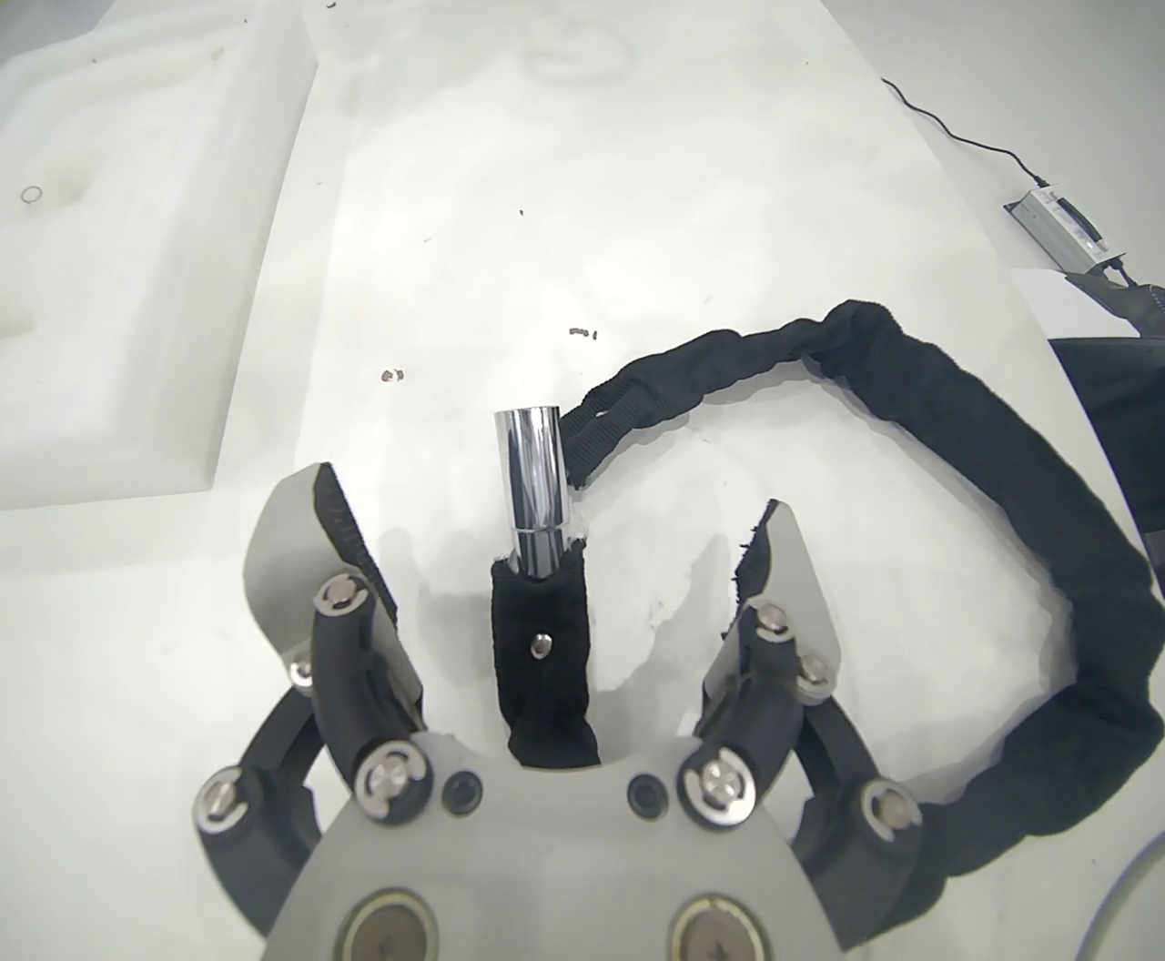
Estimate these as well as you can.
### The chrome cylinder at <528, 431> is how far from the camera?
0.119 m

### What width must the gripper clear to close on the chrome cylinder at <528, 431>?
0.017 m

